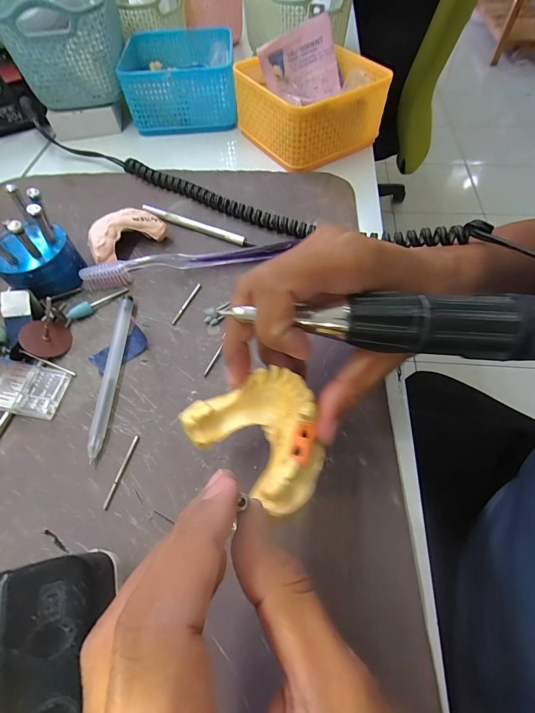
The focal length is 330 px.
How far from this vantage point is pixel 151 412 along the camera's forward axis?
224mm

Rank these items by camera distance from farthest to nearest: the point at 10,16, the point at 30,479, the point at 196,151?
the point at 196,151, the point at 10,16, the point at 30,479

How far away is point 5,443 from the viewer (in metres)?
0.216

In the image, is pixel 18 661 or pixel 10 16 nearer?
pixel 18 661

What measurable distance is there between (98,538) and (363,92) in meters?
0.433

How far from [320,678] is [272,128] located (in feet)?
1.380

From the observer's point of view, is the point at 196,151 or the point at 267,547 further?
the point at 196,151

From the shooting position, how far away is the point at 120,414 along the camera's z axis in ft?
0.733

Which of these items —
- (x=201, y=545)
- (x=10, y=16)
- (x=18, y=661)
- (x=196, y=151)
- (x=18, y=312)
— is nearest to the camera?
(x=201, y=545)

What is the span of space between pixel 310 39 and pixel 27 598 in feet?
1.651

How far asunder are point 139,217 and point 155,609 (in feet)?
0.974

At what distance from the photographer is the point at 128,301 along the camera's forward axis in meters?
0.263

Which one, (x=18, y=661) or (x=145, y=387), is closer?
(x=18, y=661)

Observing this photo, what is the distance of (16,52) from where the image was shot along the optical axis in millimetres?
344

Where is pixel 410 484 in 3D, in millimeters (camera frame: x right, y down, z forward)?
(87, 78, 203)

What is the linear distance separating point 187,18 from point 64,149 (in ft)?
1.018

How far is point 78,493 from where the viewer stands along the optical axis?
199mm

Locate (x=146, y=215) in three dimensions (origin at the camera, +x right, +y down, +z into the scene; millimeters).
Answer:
(-108, -125, 297)

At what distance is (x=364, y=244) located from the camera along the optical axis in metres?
0.148

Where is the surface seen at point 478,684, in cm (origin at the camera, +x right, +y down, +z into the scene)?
(18.6, 28.9, 29.4)

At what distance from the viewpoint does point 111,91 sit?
0.384 meters

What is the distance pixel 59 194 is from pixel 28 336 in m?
0.199

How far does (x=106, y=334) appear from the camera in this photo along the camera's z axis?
0.257 metres
